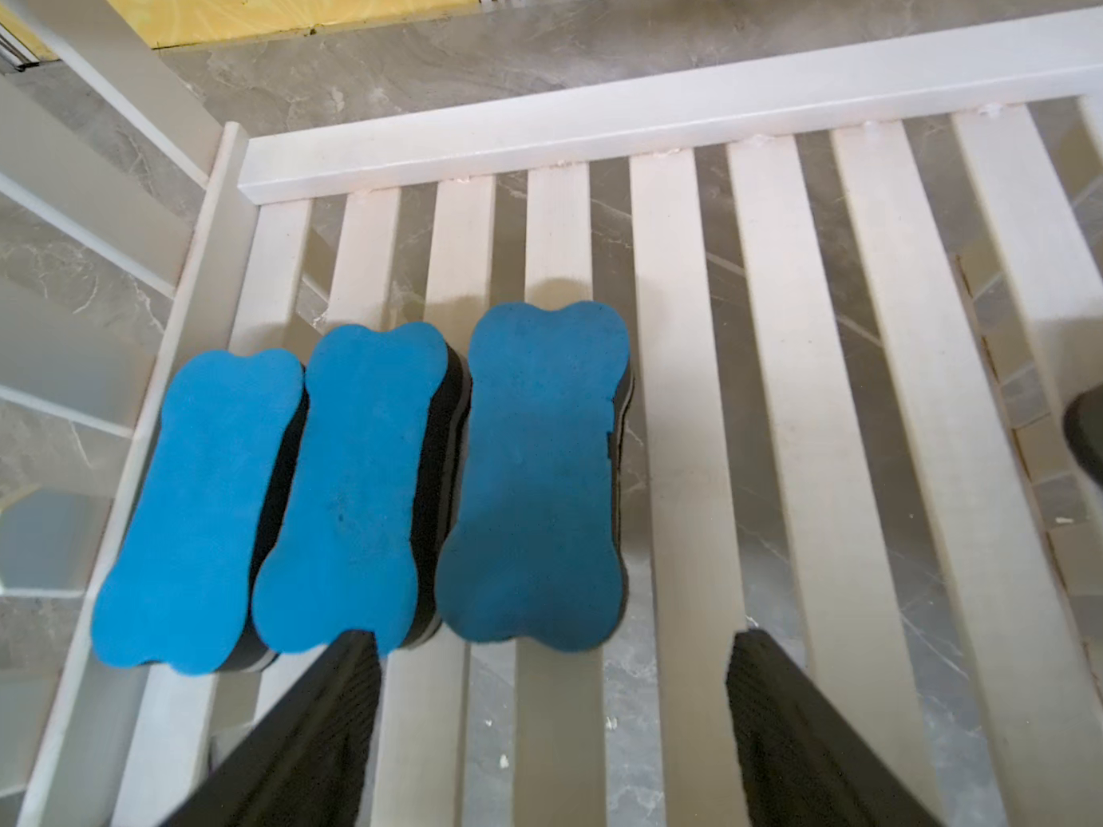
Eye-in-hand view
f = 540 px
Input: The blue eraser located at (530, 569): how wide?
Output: 34 mm
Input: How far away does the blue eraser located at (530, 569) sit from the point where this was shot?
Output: 110 mm
